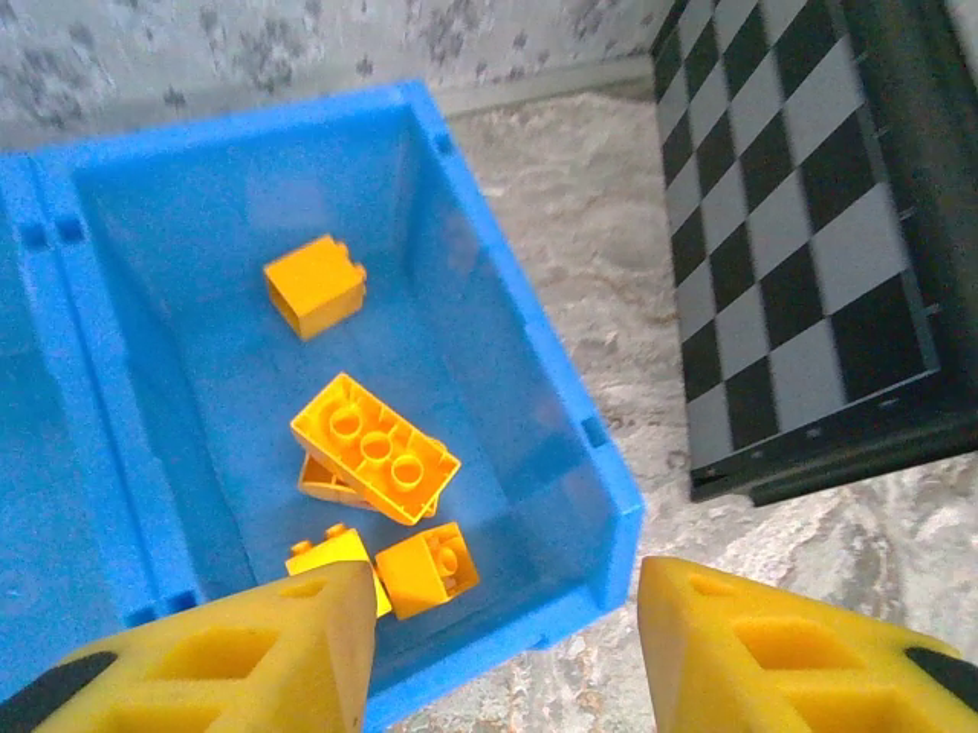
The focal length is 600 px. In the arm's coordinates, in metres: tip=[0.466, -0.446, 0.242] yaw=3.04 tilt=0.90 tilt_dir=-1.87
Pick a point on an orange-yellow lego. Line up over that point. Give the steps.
Orange-yellow lego: pixel (382, 457)
Where the gripper would land: (398, 626)
Offset right in the picture ≈ -0.015 m
Offset up in the picture ≈ 0.060 m
Picture right, in the arm's axes = (cos(yaw), sin(yaw)) = (cos(3.04), sin(3.04)) = (-0.995, 0.101)
Picture up, in the arm's axes = (-sin(yaw), cos(yaw)) = (-0.101, -0.995)
Move = offset right × picture right + offset up × picture up = -0.015 × (-0.995, 0.101) + 0.060 × (-0.101, -0.995) = (0.009, -0.061) m
Goal = tip + move = (0.466, -0.446) + (0.009, -0.061) = (0.475, -0.507) m
Length of the move = √(0.009² + (-0.061)²) = 0.062 m
Lined up to begin with (within 0.02 m)? 0.062 ≥ 0.02, so no
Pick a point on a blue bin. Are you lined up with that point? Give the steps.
Blue bin: pixel (446, 350)
Where the gripper would land: (398, 626)
Offset right in the picture ≈ 0.015 m
Offset up in the picture ≈ 0.137 m
Picture right, in the arm's axes = (cos(yaw), sin(yaw)) = (cos(3.04), sin(3.04)) = (-0.995, 0.101)
Picture up, in the arm's axes = (-sin(yaw), cos(yaw)) = (-0.101, -0.995)
Move = offset right × picture right + offset up × picture up = 0.015 × (-0.995, 0.101) + 0.137 × (-0.101, -0.995) = (-0.029, -0.135) m
Goal = tip + move = (0.466, -0.446) + (-0.029, -0.135) = (0.437, -0.581) m
Length of the move = √((-0.029)² + (-0.135)²) = 0.138 m
Lined up (within 0.02 m)? 0.138 ≥ 0.02, so no
